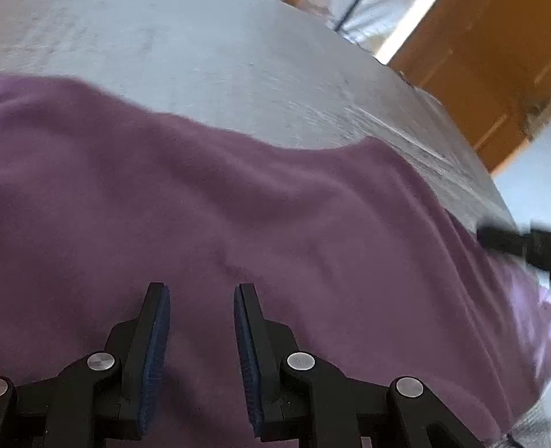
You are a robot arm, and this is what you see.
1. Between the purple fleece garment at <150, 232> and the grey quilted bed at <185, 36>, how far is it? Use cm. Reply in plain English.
That's roughly 22.6 cm.
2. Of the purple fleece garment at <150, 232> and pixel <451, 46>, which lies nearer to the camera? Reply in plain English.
The purple fleece garment at <150, 232>.
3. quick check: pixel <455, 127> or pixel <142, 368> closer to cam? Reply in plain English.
Pixel <142, 368>, by the look of it.
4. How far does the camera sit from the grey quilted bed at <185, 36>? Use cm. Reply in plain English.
About 27.9 cm.
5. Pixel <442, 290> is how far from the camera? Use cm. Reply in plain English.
23.8 cm from the camera.
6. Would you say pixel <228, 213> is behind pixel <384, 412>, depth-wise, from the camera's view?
Yep.
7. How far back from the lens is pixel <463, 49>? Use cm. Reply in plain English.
Close to 141.4 cm.
